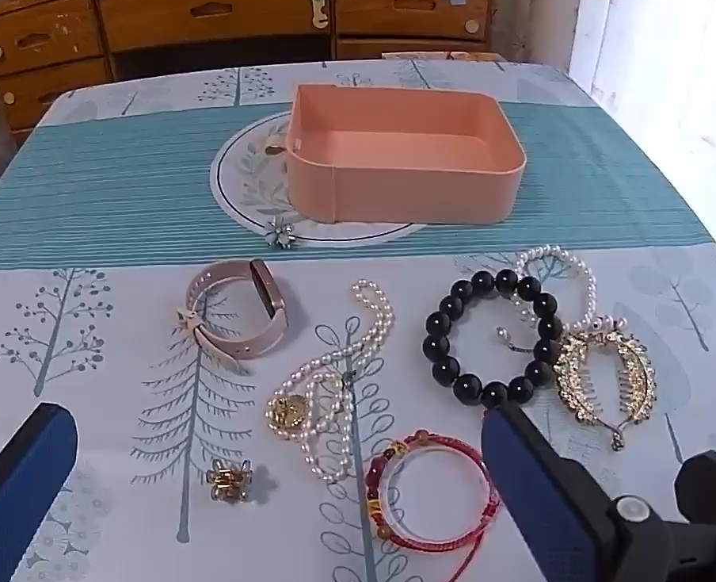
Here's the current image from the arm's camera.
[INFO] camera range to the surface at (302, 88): 40.1cm.
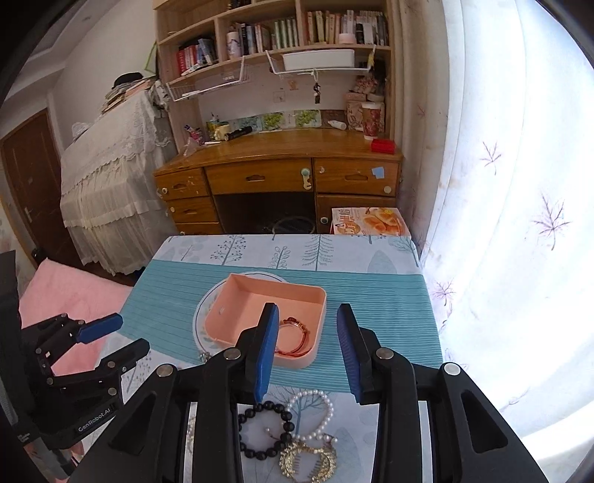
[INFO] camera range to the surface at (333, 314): 38.4cm.
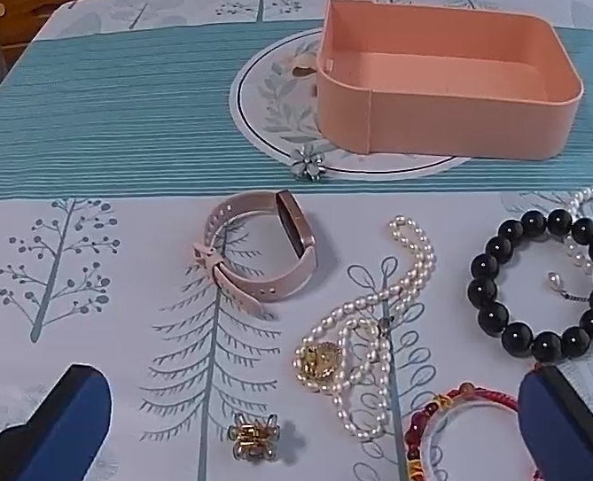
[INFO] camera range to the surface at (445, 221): 30.7cm.
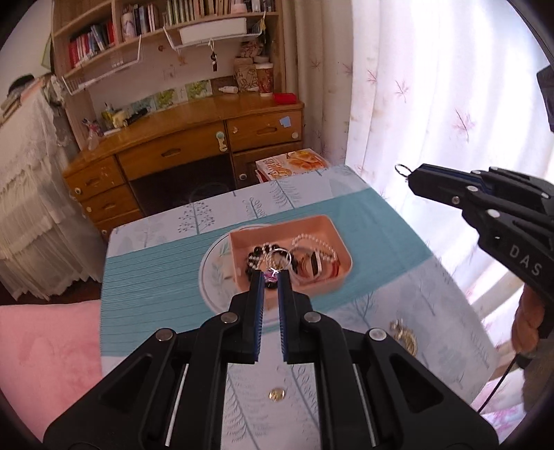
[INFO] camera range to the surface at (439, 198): 10.2cm.
